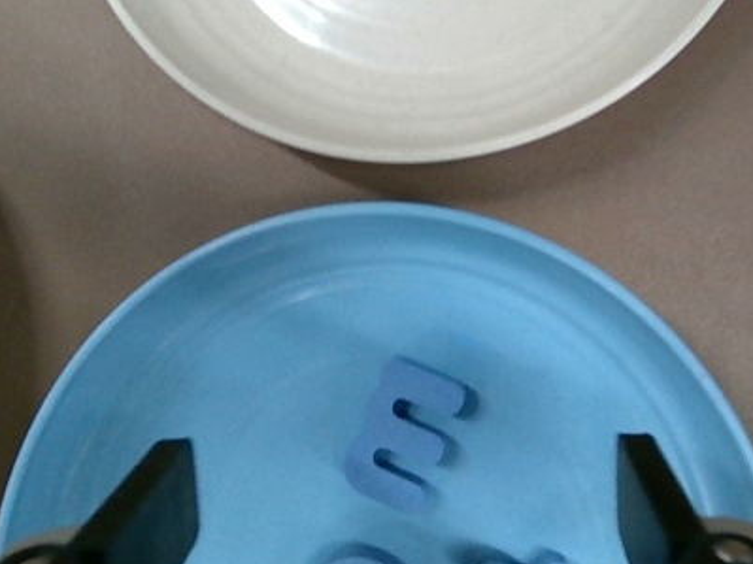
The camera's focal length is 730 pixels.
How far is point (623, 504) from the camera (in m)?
0.141
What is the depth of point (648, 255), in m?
0.205
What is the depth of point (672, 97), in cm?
20.9
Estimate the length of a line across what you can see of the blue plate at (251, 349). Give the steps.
True size ≈ 17.4 cm
Opposite edges: (38, 417), (735, 417)
Size in pixels = 735 - 38 = 697 px
